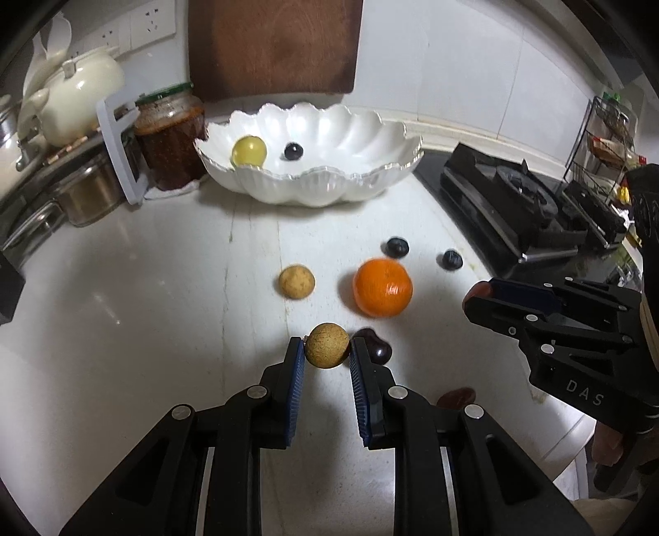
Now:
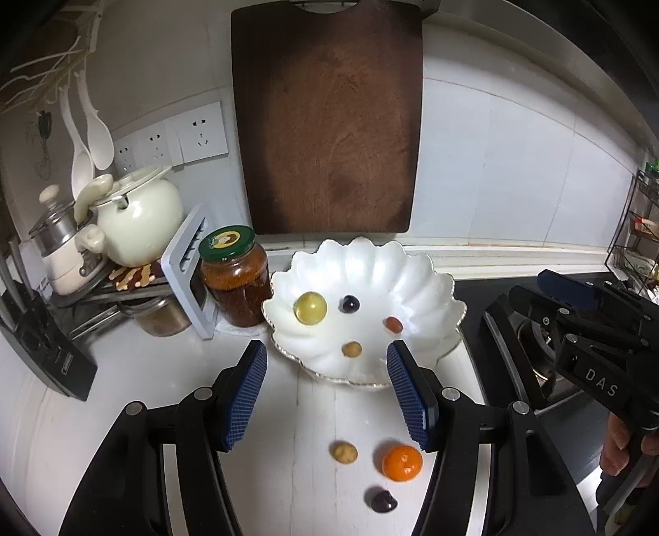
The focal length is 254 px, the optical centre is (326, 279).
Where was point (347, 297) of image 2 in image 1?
[289, 144]
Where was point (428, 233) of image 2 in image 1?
[374, 104]
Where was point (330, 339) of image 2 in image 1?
hidden
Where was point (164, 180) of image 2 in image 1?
[110, 57]
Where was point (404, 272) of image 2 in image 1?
[351, 130]
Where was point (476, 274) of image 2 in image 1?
[429, 147]
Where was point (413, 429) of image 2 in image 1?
on the gripper
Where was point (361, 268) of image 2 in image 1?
[305, 125]
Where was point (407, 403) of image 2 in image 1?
on the gripper
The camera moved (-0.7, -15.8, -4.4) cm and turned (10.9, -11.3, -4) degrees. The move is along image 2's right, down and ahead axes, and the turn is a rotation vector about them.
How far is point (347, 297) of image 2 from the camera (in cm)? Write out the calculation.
In image 1: (289, 144)
Lens distortion: too large to triangulate
Depth by eye ≈ 39.8 cm
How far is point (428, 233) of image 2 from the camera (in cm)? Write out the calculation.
In image 1: (374, 104)
Lens distortion: too large to triangulate
Depth by eye ≈ 46.4 cm
